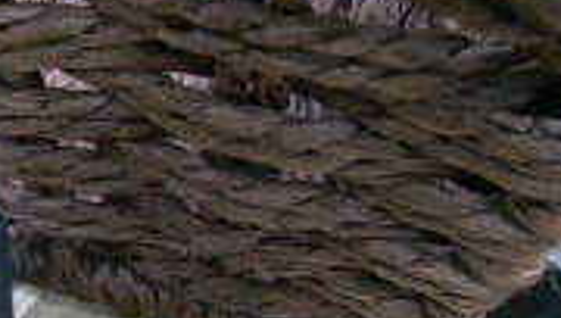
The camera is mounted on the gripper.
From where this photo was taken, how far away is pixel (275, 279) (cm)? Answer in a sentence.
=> The distance between the lens and pixel (275, 279) is 9.7 cm.
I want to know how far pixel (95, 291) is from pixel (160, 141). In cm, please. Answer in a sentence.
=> The estimated distance from pixel (160, 141) to pixel (95, 291) is 3.4 cm.
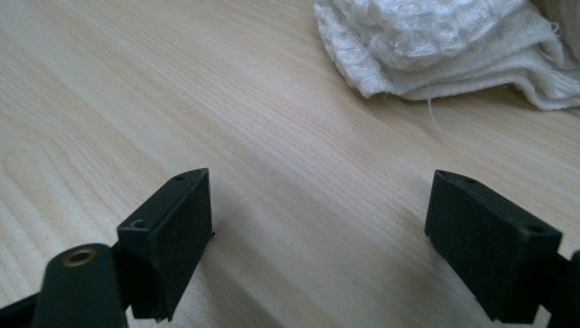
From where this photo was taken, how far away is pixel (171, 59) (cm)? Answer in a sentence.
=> The distance between the lens and pixel (171, 59) is 14.7 cm.
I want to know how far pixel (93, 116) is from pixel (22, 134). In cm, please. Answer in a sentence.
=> The estimated distance from pixel (22, 134) to pixel (93, 116) is 2.8 cm.
